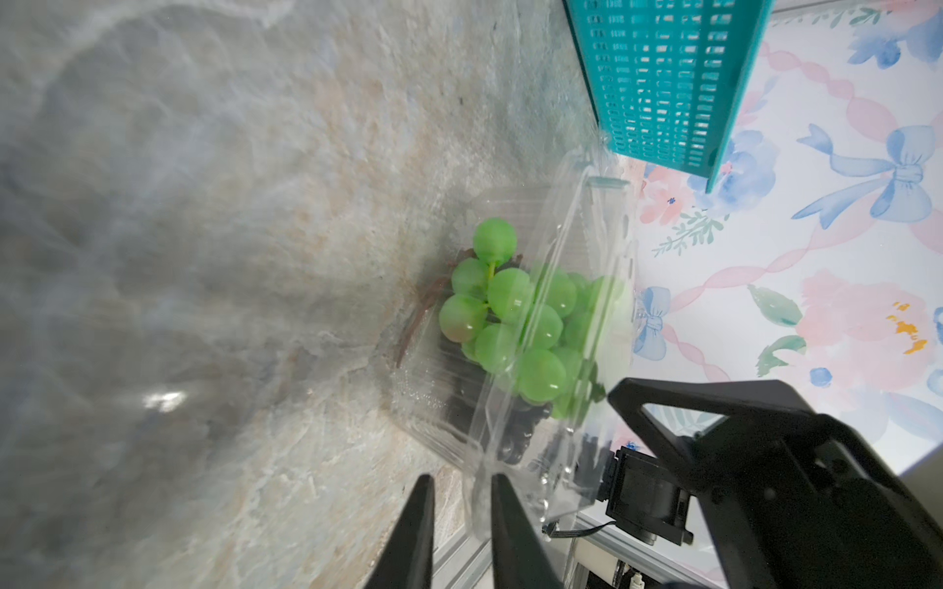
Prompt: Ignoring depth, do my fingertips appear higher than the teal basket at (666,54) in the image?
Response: no

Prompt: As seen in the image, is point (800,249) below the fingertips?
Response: no

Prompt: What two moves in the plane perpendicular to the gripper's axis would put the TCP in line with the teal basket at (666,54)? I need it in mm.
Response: 127 right, 124 up

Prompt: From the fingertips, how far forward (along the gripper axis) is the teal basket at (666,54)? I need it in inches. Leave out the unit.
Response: 7.4

